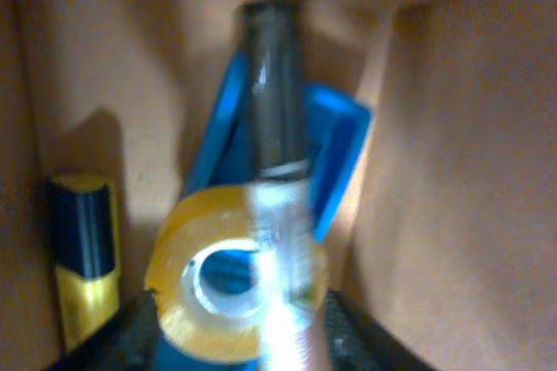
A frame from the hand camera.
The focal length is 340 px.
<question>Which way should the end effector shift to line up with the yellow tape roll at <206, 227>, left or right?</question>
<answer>Left.</answer>
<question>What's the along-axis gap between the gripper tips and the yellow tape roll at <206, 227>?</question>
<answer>About 0.01 m.</answer>
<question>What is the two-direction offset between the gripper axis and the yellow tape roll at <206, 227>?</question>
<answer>0.01 m left; 0.02 m up.</answer>
